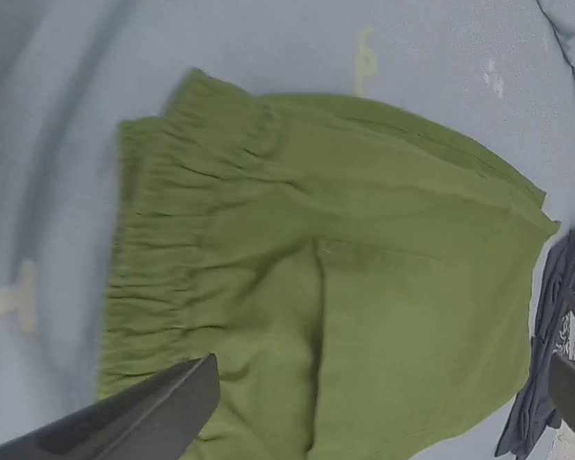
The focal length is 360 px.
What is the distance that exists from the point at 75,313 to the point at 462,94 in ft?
1.06

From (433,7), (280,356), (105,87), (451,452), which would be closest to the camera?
(105,87)

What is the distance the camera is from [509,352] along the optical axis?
0.37 metres

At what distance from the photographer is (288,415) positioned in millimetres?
187

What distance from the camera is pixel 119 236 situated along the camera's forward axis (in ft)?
0.48

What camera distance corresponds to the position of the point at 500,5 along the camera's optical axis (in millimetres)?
320

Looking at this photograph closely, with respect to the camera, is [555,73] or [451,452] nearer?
[451,452]

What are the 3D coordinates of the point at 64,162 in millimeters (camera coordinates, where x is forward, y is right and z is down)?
(136, -89, -24)

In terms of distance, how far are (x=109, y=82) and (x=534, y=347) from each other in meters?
0.63

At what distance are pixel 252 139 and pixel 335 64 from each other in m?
0.08

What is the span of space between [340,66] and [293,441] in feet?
0.72

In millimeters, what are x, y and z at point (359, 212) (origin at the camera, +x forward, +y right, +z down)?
(208, 42, -10)

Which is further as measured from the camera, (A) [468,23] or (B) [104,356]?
(A) [468,23]

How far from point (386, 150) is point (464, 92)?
155 millimetres

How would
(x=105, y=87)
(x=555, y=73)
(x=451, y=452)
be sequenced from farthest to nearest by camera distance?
(x=555, y=73)
(x=451, y=452)
(x=105, y=87)

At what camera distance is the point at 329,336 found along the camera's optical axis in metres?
0.20

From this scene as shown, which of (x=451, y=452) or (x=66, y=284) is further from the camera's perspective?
(x=451, y=452)

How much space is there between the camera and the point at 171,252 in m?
0.15

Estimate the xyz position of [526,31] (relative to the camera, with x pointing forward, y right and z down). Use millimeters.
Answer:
(369, 314, -272)

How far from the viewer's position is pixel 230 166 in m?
0.16

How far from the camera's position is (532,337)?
47.9 cm

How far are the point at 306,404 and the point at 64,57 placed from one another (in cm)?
19.9

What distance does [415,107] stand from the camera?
25.0 centimetres
